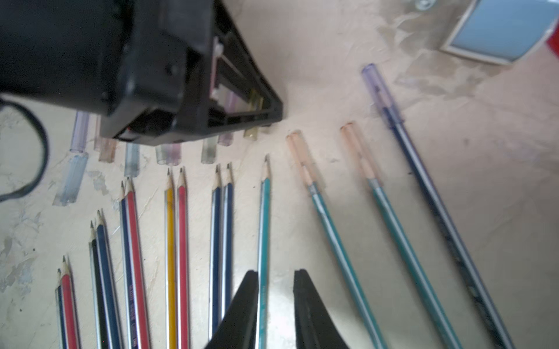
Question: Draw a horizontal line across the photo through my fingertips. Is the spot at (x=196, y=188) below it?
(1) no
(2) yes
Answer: 1

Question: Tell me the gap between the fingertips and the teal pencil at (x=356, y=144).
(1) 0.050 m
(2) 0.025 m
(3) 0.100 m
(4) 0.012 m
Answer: 3

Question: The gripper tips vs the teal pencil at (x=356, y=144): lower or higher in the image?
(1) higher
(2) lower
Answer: 2

